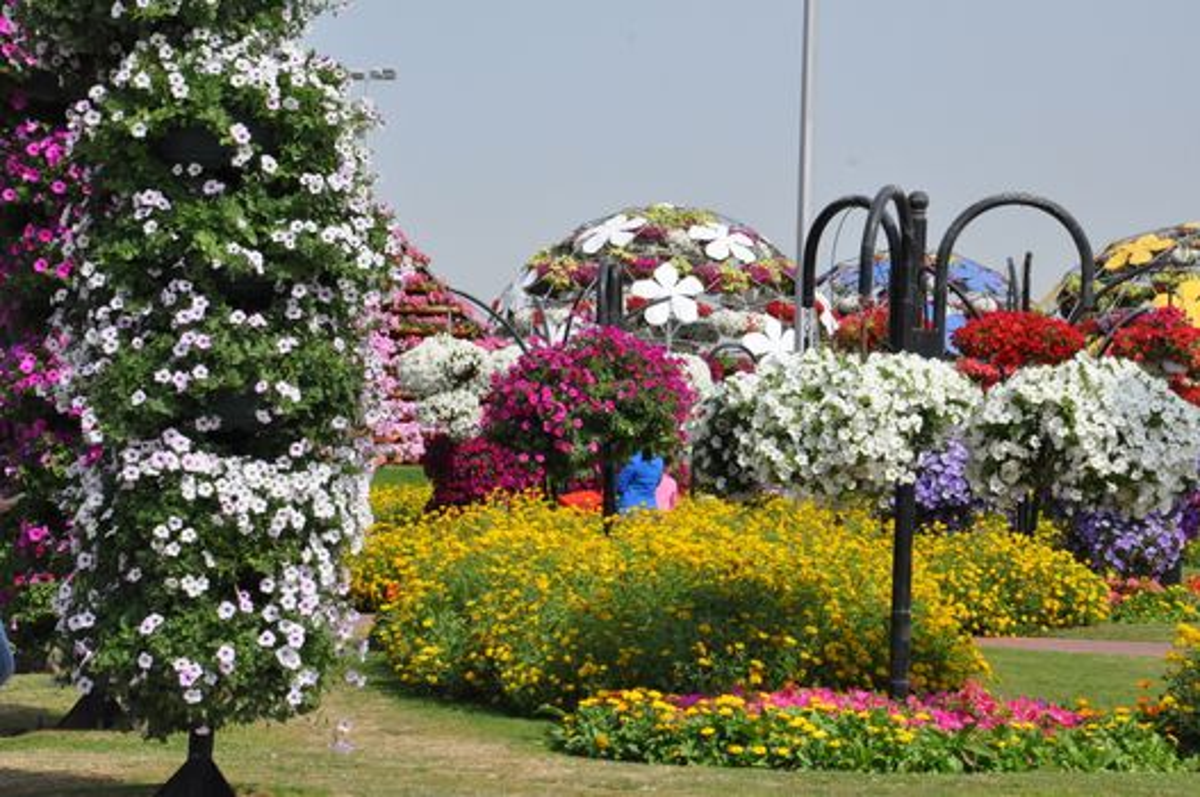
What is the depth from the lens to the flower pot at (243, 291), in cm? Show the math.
Opposite edges: (218, 290), (277, 290)
True size parallel to the image plane ≈ 24.9 cm
Apparent size = 277 − 218 = 59 px
Focal length ≈ 2160 px
Depth = focal length × true size / apparent size = 2160 × 24.9 / 59 = 911.6 cm
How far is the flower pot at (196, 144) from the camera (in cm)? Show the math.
Opposite edges: (151, 144), (232, 154)
True size parallel to the image plane ≈ 33.4 cm
Apparent size = √((232 − 151)² + (154 − 144)²) = 82 px
Depth = focal length × true size / apparent size = 2160 × 33.4 / 82 = 879.8 cm
